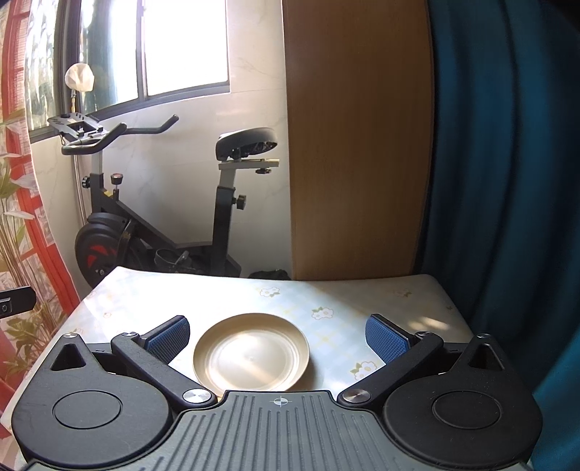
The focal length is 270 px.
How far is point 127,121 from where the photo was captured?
3.468 ft

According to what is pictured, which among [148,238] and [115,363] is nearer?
[115,363]

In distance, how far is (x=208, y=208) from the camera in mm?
1268

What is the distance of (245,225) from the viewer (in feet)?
4.267

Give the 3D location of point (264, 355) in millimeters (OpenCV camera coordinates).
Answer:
(-25, 179, 450)

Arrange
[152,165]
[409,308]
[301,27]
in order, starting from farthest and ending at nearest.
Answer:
[152,165] → [409,308] → [301,27]

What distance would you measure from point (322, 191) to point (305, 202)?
0.046m

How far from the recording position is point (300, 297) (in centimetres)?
59.8

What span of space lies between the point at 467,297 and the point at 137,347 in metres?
0.661

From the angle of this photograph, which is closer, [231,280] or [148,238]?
[231,280]

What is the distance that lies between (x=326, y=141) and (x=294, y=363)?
42.8cm

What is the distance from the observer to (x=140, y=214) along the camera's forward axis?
1297 millimetres

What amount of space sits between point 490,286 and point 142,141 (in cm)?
143.1

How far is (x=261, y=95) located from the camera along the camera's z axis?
998 mm

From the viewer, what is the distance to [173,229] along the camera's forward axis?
4.361 feet

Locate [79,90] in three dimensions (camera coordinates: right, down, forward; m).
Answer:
(-1.077, -0.883, 0.964)

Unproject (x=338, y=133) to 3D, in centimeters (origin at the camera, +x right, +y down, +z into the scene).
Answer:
(12.1, -24.4, 50.3)

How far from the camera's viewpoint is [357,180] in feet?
1.807

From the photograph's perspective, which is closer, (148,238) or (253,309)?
(253,309)

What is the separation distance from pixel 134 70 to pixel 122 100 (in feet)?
0.605

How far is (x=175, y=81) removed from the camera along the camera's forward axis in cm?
110.4

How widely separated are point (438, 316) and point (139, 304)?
0.687m

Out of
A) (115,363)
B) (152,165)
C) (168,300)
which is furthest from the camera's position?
(152,165)
